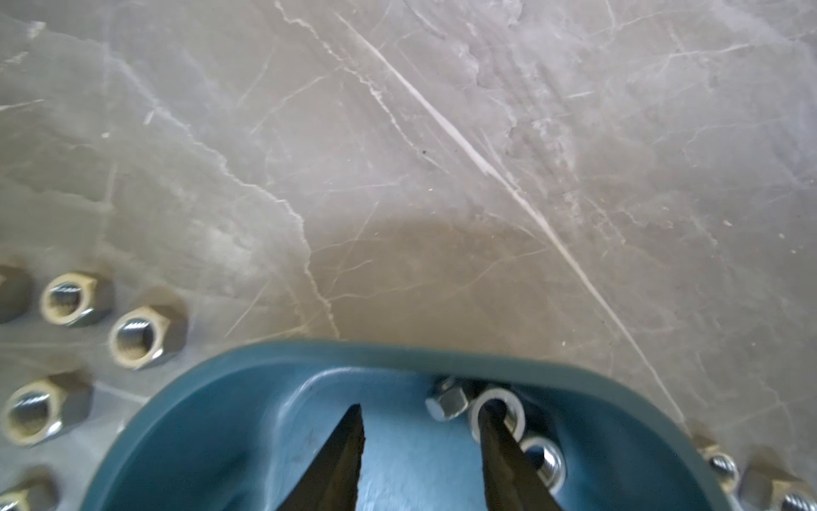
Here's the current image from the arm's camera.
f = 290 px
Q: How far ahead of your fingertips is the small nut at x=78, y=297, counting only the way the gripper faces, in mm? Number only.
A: 48
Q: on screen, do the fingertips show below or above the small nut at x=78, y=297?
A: below
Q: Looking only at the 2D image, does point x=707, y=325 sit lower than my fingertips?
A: no
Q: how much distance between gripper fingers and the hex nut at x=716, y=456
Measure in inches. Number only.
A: 5.6
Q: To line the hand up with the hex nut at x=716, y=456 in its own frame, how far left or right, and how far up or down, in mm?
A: right 133, down 44
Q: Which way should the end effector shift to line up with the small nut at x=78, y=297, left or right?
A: left
